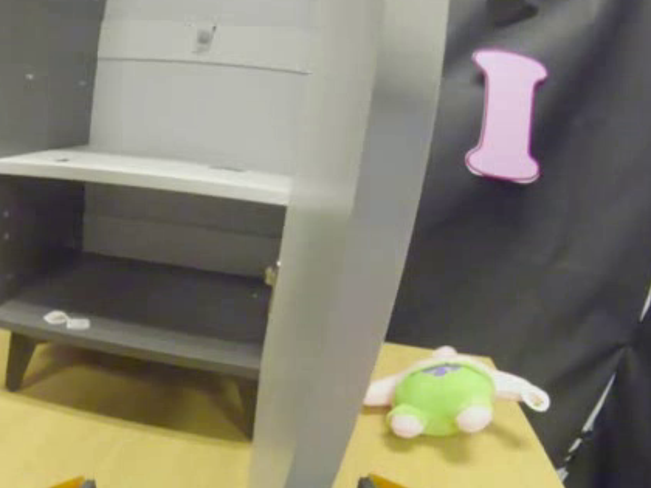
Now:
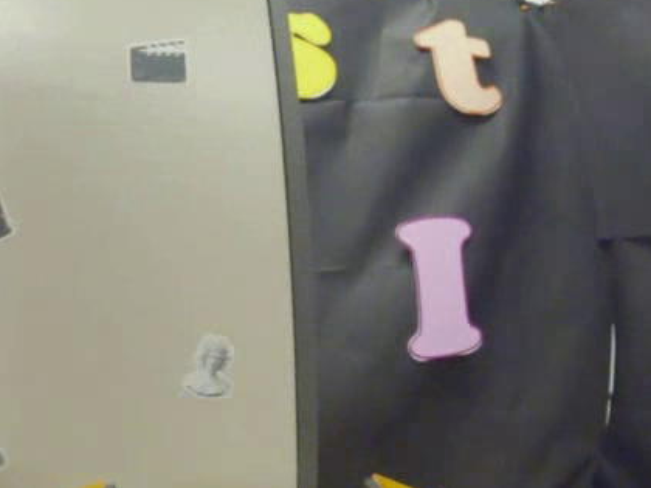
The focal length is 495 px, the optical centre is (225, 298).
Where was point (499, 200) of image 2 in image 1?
[580, 64]
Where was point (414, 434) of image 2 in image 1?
[455, 253]
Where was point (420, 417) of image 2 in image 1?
[464, 237]
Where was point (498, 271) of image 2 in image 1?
[566, 126]
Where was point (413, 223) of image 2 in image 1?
[492, 52]
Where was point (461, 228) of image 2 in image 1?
[537, 70]
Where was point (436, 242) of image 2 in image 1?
[511, 75]
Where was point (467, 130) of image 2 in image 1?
out of view
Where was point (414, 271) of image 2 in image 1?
[485, 94]
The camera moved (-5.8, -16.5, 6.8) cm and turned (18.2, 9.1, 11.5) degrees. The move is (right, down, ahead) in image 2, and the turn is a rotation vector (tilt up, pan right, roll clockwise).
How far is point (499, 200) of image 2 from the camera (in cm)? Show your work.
Match in image 1: (580, 64)
Lens distortion: too large to triangulate
Estimated depth: about 80.5 cm
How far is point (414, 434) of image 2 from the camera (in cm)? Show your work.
Match in image 1: (455, 253)
Lens distortion: too large to triangulate
Estimated depth: about 80.7 cm
